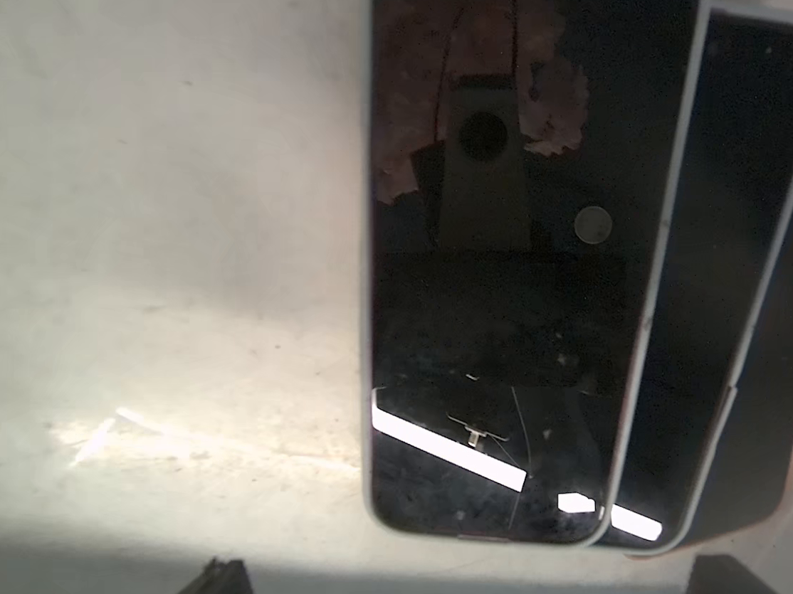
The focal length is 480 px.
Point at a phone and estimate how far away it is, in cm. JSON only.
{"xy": [536, 33], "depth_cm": 10.6}
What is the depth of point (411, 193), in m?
0.114
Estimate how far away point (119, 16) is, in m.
0.103
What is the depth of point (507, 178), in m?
0.114
